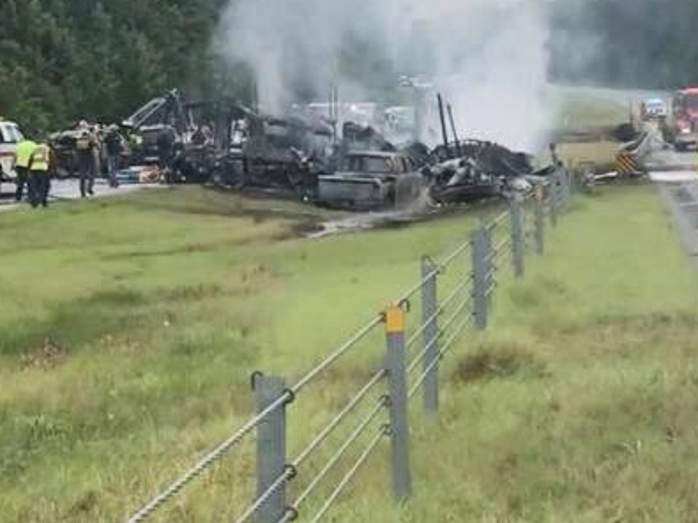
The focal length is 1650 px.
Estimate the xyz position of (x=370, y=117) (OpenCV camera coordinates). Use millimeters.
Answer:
(598, -4063, 46517)

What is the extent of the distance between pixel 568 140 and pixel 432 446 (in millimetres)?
36001

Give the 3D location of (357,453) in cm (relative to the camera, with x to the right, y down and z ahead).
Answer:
(4, 97, 833)

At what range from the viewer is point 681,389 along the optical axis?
947 cm

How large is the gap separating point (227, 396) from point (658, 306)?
4.36 m

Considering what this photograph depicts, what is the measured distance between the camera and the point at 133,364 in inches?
501

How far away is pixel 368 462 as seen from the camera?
7958 millimetres

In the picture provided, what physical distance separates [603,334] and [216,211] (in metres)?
22.3

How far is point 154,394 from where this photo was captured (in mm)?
11378

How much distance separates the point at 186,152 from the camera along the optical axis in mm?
42171

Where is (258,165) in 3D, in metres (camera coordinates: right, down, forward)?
(-2.13, -2.28, 39.10)

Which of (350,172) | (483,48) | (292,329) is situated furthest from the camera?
(483,48)

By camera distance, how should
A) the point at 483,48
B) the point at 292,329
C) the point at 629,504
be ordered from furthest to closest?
the point at 483,48 > the point at 292,329 > the point at 629,504

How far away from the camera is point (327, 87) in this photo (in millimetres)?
50247

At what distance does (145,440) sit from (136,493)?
1.63 metres

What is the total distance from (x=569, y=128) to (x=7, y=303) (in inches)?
1220

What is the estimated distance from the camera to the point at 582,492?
23.7ft

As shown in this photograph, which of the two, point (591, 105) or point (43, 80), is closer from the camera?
point (591, 105)

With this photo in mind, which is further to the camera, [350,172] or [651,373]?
[350,172]

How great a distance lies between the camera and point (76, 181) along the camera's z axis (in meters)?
49.7

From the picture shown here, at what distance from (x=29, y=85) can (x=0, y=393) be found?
213ft

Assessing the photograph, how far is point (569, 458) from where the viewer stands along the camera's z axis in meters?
7.86

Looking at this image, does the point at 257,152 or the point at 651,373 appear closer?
the point at 651,373
